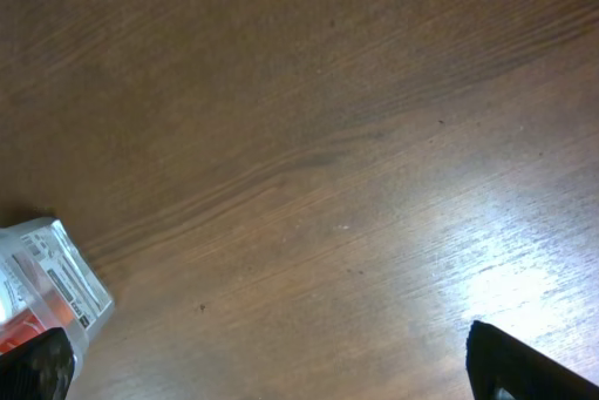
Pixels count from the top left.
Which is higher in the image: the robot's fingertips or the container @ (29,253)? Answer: the container @ (29,253)
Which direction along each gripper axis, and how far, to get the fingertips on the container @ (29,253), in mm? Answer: left 173 millimeters, down 80 millimeters, forward 176 millimeters
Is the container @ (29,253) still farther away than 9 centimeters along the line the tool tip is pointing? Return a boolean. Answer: true
